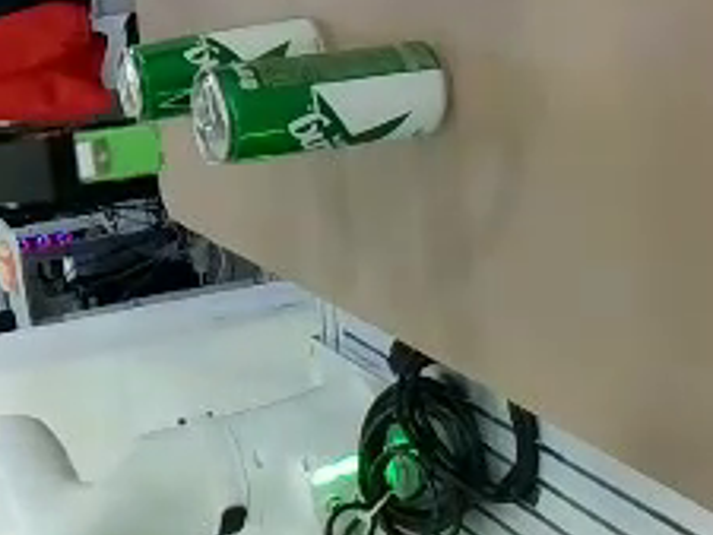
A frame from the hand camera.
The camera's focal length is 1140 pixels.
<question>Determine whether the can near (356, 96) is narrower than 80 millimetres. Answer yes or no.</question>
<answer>Yes.</answer>
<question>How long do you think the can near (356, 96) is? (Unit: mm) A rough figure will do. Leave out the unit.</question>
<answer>136</answer>
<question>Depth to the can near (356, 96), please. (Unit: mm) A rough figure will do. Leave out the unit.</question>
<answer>581</answer>
